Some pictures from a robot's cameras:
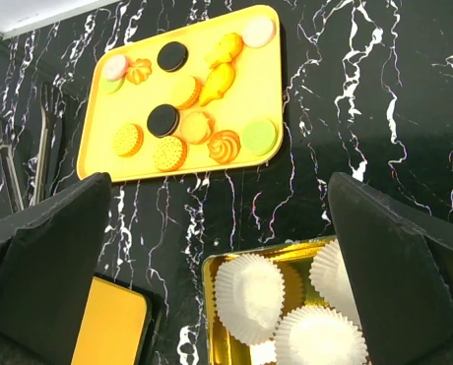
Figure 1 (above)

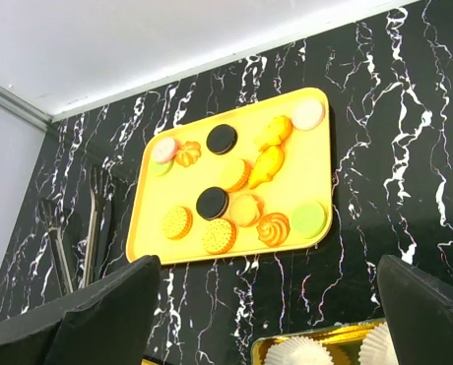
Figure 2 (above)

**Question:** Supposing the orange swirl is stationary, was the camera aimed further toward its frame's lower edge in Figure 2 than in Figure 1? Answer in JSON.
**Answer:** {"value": "no"}

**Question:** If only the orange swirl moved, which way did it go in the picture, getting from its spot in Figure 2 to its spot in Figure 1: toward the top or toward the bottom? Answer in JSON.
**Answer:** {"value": "toward the top"}

